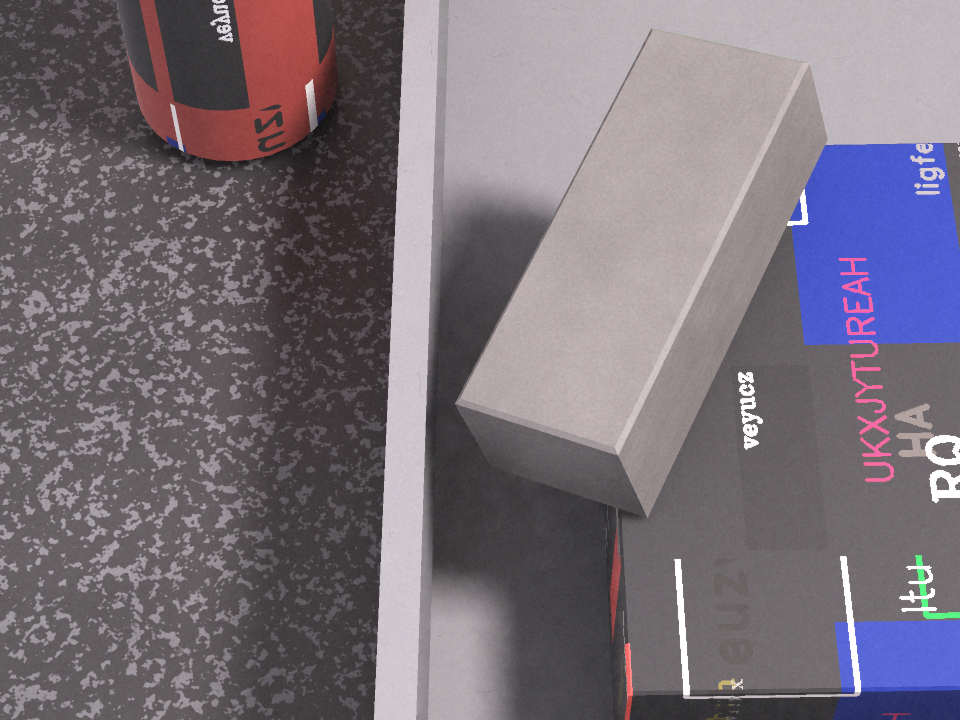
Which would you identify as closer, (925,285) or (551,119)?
(925,285)

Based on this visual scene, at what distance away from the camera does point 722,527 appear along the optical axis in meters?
0.564

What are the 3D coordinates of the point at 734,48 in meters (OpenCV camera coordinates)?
(0.067, -0.083, 0.586)

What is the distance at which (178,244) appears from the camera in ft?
2.252

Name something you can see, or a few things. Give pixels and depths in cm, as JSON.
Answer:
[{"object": "block", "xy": [646, 270], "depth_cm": 55.8}]

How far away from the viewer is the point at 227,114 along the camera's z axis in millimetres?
676

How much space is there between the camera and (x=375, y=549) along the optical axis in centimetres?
63.0

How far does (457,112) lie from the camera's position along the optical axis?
0.709 metres

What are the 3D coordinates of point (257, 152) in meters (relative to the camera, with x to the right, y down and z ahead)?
(-0.070, -0.065, 0.694)

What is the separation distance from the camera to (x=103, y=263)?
68.3cm

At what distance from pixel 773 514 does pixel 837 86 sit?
0.656 ft

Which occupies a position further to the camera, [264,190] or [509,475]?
[264,190]

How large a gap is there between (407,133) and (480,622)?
5.41 inches

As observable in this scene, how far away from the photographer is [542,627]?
24.16 inches

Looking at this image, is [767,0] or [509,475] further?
[767,0]

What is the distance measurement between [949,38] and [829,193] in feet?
0.436

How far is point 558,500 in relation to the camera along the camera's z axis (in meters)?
0.635
